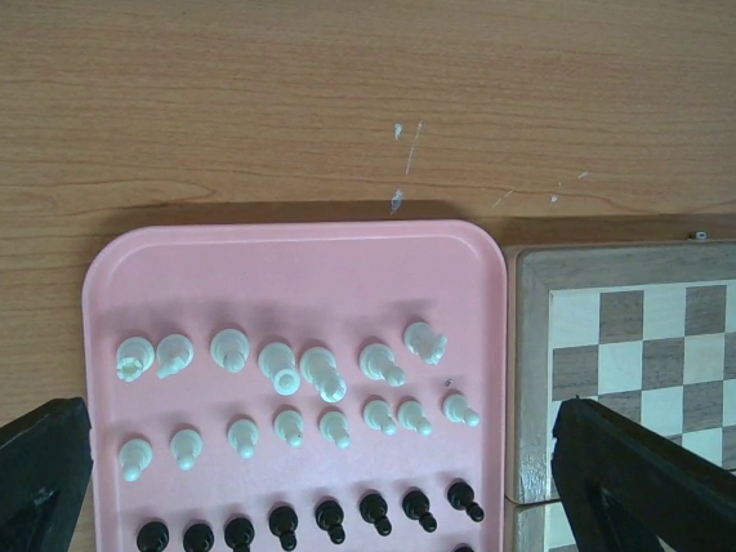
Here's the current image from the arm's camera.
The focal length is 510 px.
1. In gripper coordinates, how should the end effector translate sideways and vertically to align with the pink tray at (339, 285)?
right: 9 mm / down: 60 mm
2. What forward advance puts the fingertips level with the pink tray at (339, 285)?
about 166 mm
